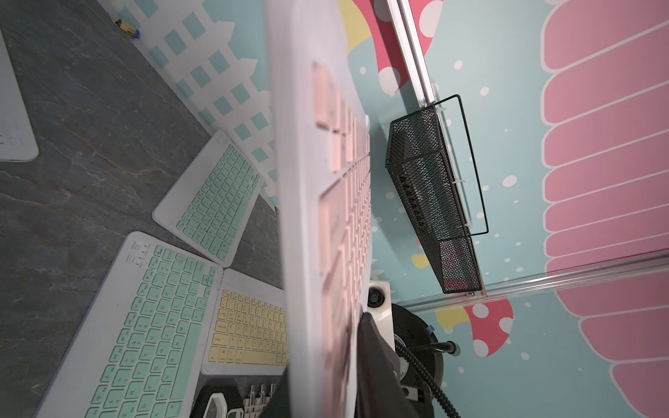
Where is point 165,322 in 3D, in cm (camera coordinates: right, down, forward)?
(-22.9, 14.8, 31.1)

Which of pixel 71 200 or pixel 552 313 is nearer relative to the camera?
pixel 71 200

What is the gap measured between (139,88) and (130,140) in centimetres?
9.6

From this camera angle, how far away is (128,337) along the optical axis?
0.893 ft

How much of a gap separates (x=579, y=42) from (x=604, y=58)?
60mm

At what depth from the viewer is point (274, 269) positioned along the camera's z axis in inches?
21.17

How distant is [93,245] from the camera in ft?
0.891

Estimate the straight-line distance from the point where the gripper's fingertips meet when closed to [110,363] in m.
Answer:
0.314

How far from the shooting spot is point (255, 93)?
1.553 feet

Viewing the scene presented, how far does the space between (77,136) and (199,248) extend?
0.198 m

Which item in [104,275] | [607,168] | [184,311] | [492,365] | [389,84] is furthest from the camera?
[492,365]

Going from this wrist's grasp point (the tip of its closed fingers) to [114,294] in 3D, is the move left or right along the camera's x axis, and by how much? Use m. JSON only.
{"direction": "left", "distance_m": 0.260}

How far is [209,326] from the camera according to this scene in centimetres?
36.0

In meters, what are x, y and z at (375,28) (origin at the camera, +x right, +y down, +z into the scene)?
(0.065, -0.281, 0.402)

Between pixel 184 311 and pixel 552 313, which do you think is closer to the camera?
pixel 184 311

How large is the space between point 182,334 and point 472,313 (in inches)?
32.58

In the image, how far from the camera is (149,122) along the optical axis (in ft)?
1.239

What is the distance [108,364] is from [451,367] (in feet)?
2.670

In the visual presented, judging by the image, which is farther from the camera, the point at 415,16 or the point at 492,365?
the point at 492,365

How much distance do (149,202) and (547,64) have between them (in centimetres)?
70.0

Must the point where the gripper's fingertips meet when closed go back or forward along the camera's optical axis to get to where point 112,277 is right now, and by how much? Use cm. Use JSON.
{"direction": "forward", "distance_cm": 18.0}

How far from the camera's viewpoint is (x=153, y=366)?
28.5cm

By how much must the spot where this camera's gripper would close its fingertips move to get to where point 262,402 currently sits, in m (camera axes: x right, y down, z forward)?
(-0.128, 0.267, 0.301)

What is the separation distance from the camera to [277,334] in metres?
0.478

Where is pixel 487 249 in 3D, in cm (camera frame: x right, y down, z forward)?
(45.2, 13.2, 70.6)

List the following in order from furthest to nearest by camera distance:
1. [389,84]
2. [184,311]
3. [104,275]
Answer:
[389,84] → [184,311] → [104,275]

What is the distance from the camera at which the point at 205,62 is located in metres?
0.443
